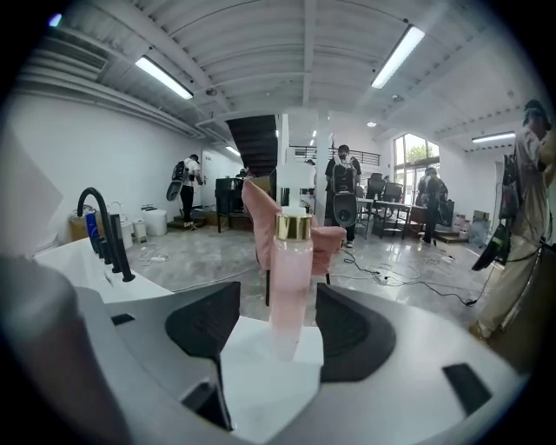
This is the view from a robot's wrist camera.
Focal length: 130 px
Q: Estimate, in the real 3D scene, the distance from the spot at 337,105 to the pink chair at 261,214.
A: Approximately 3.06 metres.
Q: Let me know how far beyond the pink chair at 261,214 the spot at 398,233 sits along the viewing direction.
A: About 1.79 metres.
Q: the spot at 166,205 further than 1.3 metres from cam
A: Yes.
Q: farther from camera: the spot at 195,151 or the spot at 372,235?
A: The spot at 195,151 sits farther back.
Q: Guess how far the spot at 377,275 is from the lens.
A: Around 1.18 metres.
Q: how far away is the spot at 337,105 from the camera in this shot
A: The depth is 2.11 metres.
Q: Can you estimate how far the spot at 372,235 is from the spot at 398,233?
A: Looks like 0.82 metres.
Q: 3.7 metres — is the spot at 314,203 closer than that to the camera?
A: Yes.
